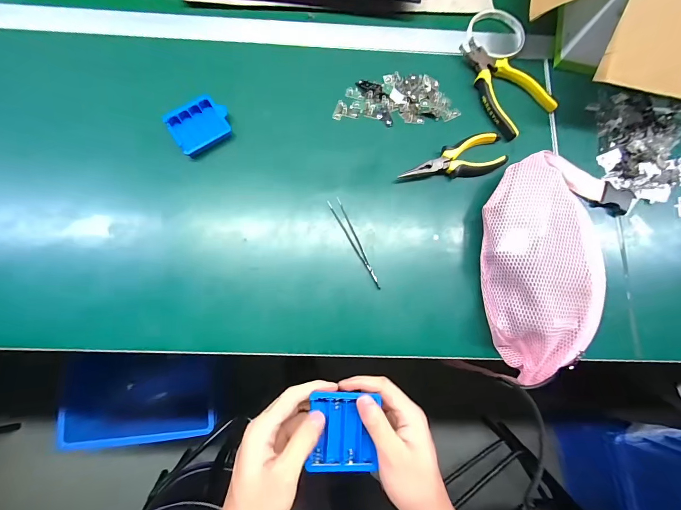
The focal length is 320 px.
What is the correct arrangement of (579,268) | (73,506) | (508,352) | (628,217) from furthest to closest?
(73,506)
(628,217)
(508,352)
(579,268)

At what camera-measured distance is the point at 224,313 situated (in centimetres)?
40.0

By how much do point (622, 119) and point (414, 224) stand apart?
35.0cm

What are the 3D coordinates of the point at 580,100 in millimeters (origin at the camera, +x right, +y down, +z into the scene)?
(349, -224, 469)

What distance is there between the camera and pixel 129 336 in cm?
39.4

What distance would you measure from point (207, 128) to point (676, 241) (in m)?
0.66

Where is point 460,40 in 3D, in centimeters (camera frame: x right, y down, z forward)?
(17.4, -31.3, 47.2)

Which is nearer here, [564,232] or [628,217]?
[564,232]

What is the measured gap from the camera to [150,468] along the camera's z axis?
1.68m

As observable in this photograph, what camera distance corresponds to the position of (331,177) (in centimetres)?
44.8

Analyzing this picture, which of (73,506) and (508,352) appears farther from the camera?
(73,506)

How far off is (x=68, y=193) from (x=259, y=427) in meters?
0.40

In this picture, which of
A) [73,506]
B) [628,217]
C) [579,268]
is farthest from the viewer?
[73,506]

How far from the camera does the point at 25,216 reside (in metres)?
0.41

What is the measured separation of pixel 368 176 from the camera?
1.462 feet

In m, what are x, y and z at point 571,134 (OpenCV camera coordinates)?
(0.337, -0.176, 0.472)

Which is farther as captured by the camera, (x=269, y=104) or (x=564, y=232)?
(x=269, y=104)

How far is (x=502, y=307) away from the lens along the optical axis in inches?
15.14

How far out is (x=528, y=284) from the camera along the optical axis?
0.38 meters

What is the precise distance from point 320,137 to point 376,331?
0.913ft

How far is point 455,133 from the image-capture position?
0.47 meters

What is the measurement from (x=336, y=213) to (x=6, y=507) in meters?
1.89

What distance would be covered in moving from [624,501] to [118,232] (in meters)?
1.29
